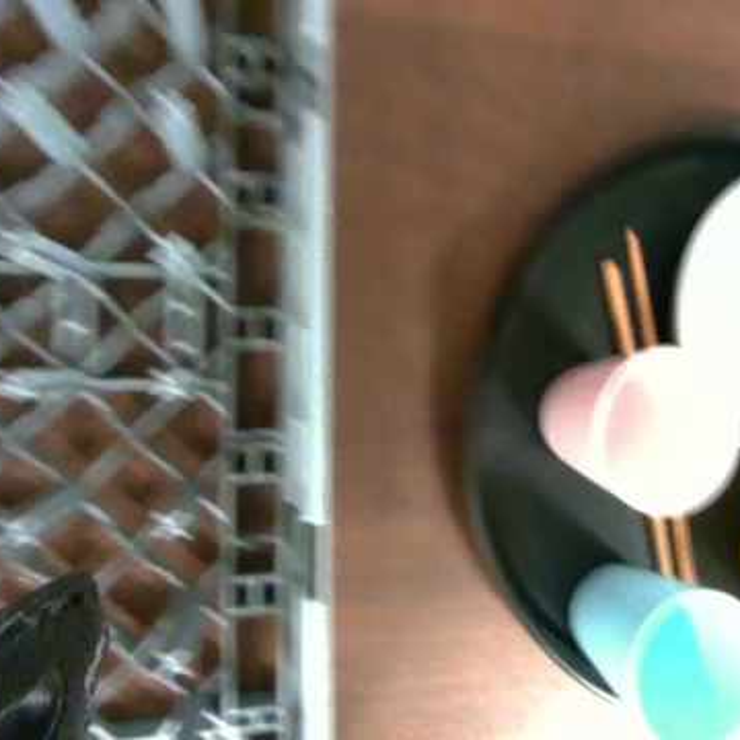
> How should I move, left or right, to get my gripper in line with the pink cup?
Right
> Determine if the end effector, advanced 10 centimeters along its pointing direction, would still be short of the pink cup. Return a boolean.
True
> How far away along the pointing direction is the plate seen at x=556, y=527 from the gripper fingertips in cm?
23.9 centimeters
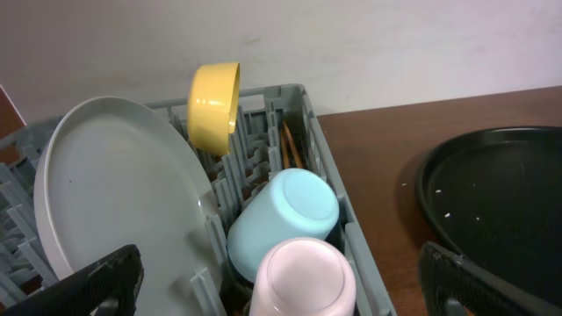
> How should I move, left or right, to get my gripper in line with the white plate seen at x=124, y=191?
Left
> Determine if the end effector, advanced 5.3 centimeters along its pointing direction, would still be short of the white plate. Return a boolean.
True
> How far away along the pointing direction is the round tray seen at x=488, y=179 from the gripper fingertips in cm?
24.6 centimeters
